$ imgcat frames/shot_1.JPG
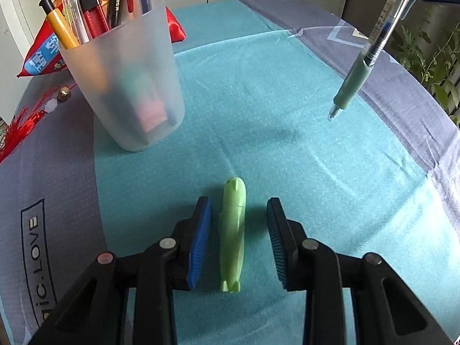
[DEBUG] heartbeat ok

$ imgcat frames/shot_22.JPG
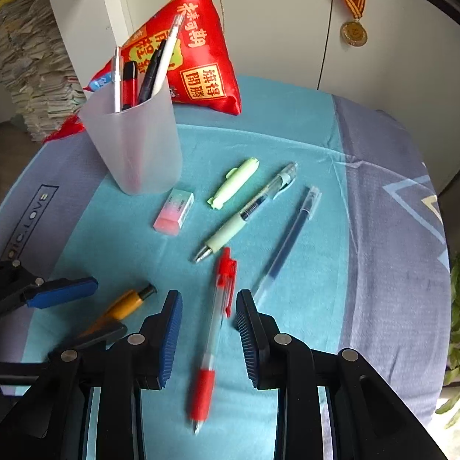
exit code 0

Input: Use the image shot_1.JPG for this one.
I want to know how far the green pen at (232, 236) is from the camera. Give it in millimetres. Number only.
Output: 108
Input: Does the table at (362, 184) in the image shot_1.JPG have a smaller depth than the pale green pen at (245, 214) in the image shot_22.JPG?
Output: Yes.
